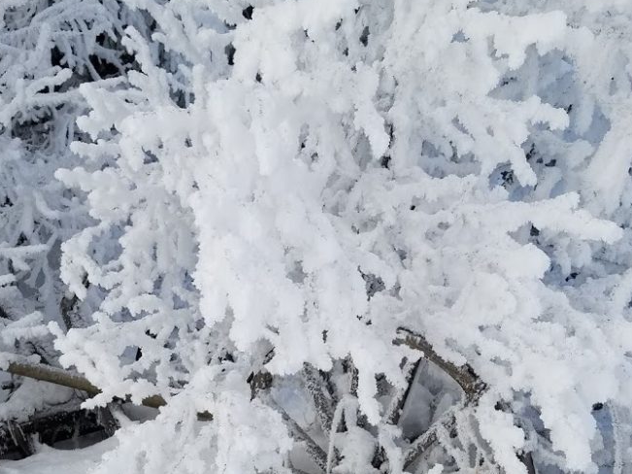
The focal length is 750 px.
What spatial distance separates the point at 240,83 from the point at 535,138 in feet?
5.37

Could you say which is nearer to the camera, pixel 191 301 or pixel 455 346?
pixel 455 346

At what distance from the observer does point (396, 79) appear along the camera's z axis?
336 cm

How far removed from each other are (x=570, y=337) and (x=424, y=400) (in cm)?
118

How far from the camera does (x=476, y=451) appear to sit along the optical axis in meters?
3.25

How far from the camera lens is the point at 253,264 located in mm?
2540

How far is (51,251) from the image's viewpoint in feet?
20.8

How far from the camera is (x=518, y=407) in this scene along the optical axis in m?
3.14

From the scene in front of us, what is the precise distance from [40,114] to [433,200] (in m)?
4.60

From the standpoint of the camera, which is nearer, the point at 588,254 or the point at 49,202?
the point at 588,254

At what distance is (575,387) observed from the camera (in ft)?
9.44

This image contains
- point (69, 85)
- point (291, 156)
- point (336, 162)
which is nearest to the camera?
point (291, 156)

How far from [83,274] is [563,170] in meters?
3.98

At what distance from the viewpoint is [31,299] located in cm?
630

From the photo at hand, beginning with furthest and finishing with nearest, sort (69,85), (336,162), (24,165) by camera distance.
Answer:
(69,85) → (24,165) → (336,162)

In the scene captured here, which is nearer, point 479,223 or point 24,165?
point 479,223

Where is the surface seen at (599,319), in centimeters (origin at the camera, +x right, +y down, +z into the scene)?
(120, 35, 316)

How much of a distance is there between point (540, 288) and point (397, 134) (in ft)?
2.96

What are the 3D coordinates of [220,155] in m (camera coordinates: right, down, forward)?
(-0.36, -0.30, 2.83)

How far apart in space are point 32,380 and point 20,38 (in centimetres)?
268

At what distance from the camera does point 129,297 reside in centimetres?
359

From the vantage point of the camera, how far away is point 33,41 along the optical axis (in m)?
5.90

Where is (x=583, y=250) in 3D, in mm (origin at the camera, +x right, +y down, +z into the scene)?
(1270, 63, 3547)
